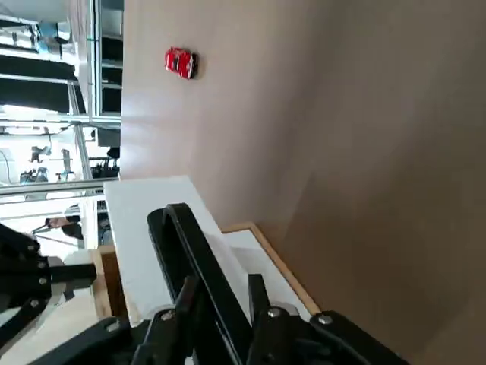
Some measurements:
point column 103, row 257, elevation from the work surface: 7.7 inches
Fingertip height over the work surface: 6.0 inches
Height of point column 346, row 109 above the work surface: 0.0 inches
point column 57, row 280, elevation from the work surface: 9.2 inches
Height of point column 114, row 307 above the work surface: 7.6 inches
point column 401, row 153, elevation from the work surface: 0.0 inches
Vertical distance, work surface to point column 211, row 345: 6.6 inches
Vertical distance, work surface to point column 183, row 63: 0.7 inches
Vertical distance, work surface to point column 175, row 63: 1.0 inches
